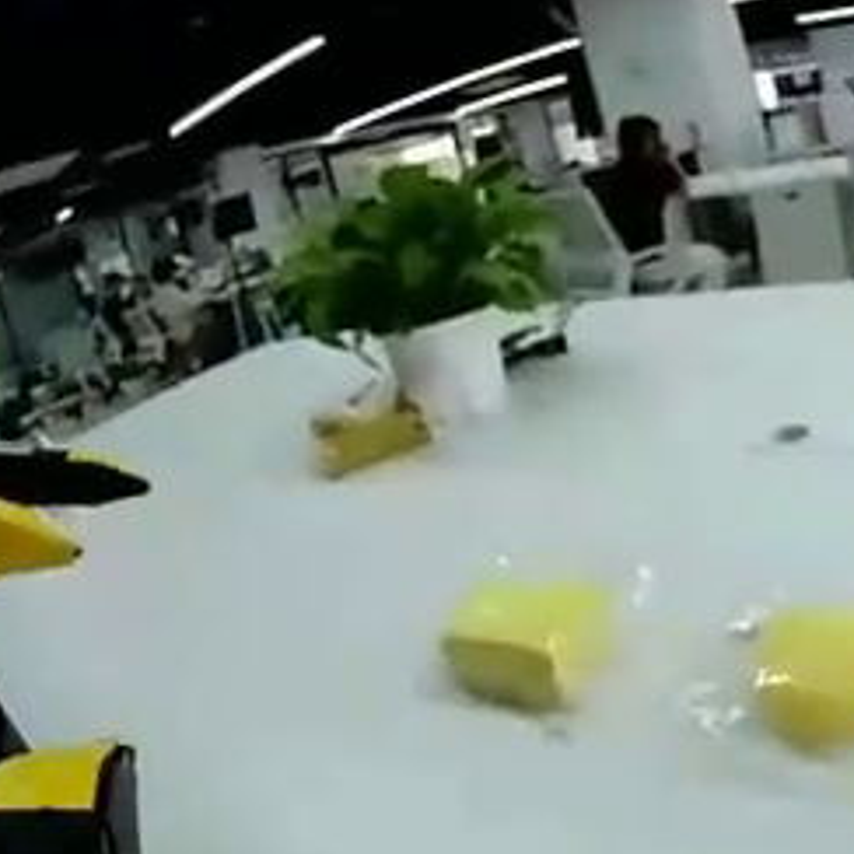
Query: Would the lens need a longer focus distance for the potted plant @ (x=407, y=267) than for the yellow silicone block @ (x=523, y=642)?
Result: yes
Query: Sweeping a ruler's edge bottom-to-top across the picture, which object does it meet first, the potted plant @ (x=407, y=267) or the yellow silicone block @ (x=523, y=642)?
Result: the yellow silicone block
